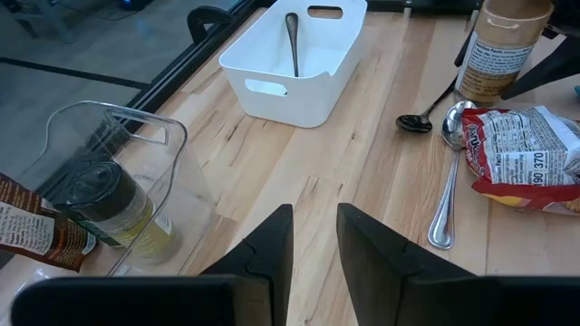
Q1. Find the depth of the spot at (371,128). Report lengths in millimeters. Just the number.
A1. 362

Q2. Find the depth of the spot at (433,136). Report lengths in millimeters. Just the number.
A2. 339

Q3. Find the depth of the spot at (105,74). Report lengths in millimeters. Just the number.
A3. 2385

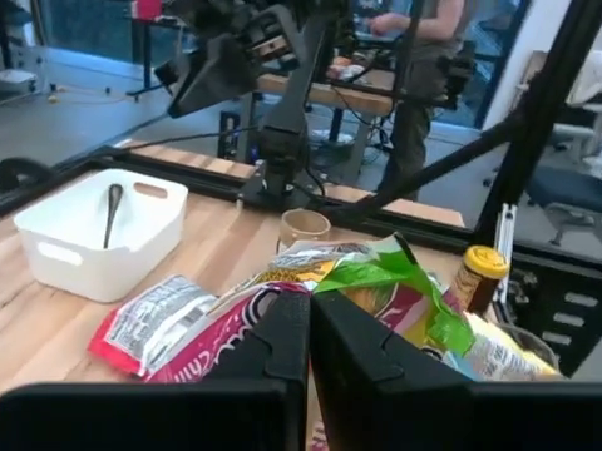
Q4. Find the depth of the spot at (211,261). Report lengths in millimeters. Just the number.
A4. 573

Q5. Find the depth of the spot at (573,173). Report lengths in millimeters. Just the number.
A5. 2436

Q6. Find the depth of the spot at (4,115). Report lengths in millimeters. Just the number.
A6. 3275

